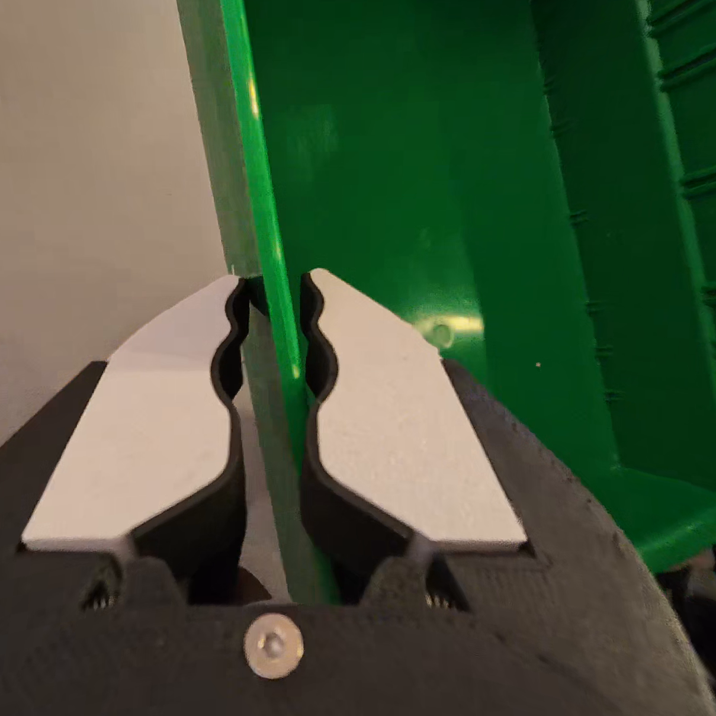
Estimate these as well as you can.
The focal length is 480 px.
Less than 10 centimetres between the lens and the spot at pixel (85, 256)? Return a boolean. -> false
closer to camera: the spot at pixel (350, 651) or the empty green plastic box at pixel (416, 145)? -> the spot at pixel (350, 651)
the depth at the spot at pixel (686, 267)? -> about 22.7 centimetres
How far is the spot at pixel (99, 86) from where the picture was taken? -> about 32.7 centimetres
